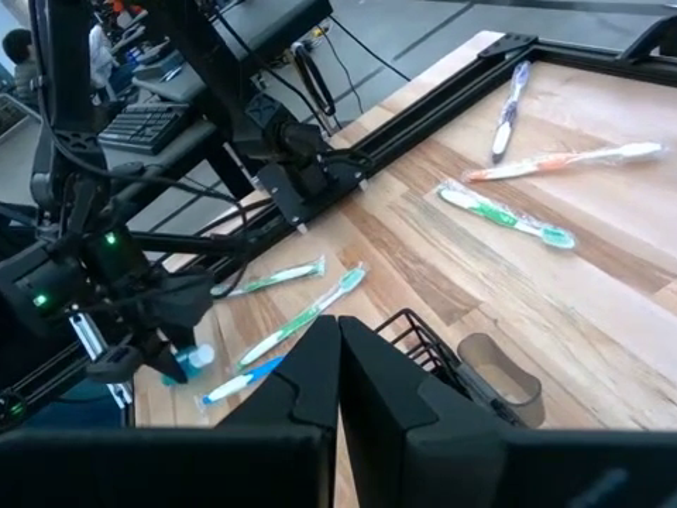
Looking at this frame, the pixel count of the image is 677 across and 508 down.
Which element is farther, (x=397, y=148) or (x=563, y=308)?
(x=397, y=148)

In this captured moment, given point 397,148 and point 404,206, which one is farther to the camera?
point 397,148

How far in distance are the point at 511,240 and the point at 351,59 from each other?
3172 millimetres

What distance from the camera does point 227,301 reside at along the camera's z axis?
24.55 inches

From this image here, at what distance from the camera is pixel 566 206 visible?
48.3 centimetres

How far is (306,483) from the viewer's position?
3.5 centimetres

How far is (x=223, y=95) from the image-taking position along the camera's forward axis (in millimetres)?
541

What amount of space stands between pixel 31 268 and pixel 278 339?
262mm

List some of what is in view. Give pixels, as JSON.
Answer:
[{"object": "holder", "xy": [442, 360]}]

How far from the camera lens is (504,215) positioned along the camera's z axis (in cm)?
50.3

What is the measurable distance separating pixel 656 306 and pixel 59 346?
760 mm

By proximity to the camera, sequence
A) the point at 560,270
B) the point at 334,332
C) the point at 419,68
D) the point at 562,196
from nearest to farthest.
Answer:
the point at 334,332, the point at 560,270, the point at 562,196, the point at 419,68

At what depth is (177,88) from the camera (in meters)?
1.007

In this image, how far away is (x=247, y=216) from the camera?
2.423 feet

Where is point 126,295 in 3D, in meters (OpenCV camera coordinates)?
(-0.217, 0.043, 0.450)

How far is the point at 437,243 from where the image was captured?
0.525m

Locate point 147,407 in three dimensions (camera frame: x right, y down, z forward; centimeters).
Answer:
(-23.8, 19.1, 54.9)

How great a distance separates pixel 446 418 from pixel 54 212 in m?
0.450
